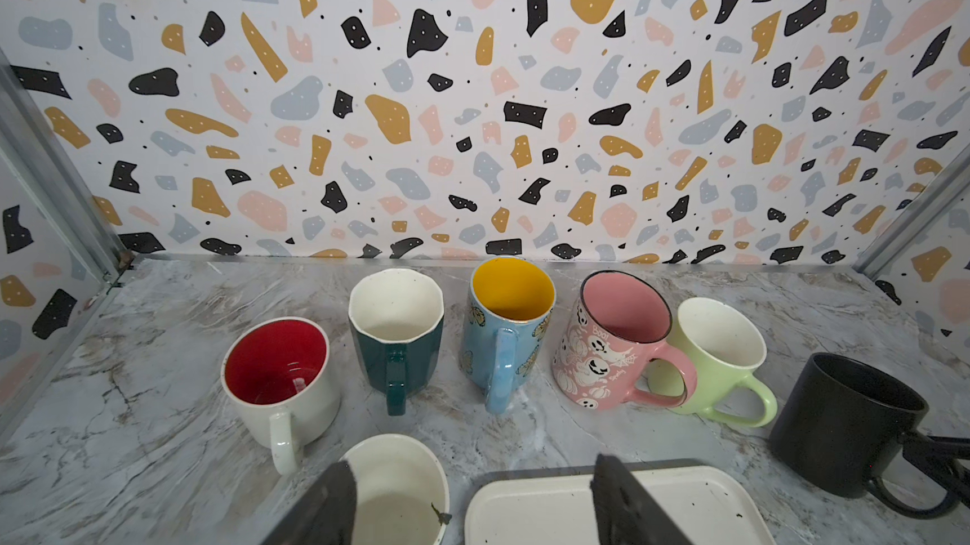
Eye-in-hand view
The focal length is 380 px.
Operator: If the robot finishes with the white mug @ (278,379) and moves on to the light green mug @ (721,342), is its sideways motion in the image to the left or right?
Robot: right
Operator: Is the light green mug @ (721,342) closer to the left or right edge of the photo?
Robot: right
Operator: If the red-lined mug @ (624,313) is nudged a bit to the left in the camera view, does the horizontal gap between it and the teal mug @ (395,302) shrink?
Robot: yes
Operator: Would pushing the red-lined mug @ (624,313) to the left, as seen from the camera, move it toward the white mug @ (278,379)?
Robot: yes
